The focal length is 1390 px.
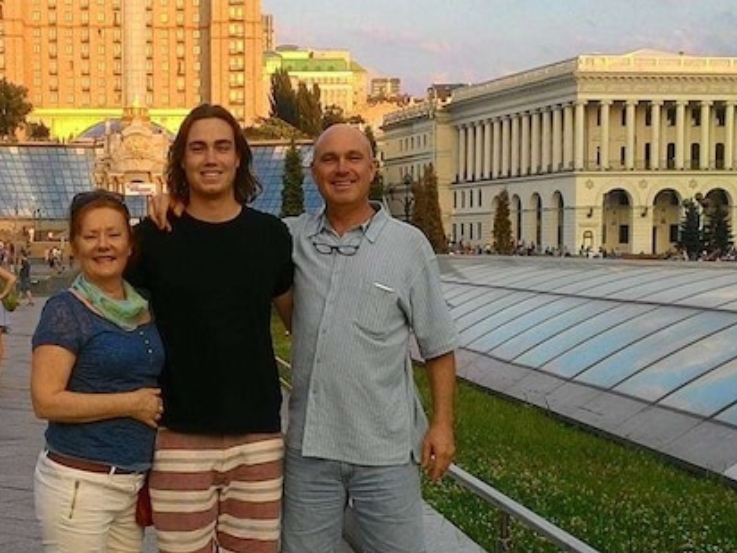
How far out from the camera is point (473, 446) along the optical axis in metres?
10.2

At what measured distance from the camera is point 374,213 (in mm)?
4197

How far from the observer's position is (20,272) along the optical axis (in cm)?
4751

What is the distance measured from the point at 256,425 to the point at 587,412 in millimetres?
8664

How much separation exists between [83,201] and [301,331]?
73 centimetres

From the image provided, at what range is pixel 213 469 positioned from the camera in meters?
3.95

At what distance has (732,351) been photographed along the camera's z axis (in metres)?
11.9

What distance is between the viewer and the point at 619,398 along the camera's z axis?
1216 centimetres

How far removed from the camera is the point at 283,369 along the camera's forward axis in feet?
49.8

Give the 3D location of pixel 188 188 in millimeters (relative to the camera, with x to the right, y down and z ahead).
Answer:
(-514, -251, 3975)

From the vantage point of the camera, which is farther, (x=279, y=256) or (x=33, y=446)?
(x=33, y=446)

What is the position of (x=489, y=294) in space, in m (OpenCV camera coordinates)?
(1.94, 0.30, 22.75)

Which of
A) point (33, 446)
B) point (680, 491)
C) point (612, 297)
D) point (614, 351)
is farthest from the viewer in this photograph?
point (612, 297)

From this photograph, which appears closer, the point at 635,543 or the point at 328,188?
the point at 328,188

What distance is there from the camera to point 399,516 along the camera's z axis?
4.00 meters

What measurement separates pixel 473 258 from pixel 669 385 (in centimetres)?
2775

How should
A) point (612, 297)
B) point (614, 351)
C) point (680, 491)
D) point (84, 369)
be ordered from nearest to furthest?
point (84, 369) < point (680, 491) < point (614, 351) < point (612, 297)

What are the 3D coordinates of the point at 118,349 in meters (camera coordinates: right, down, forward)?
(-0.70, 0.21, 3.88)

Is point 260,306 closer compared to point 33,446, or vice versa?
point 260,306

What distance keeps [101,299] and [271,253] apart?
503 millimetres

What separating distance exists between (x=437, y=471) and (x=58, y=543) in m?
1.12

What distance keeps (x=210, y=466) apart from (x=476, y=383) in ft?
39.7

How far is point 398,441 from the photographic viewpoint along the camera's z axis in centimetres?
400
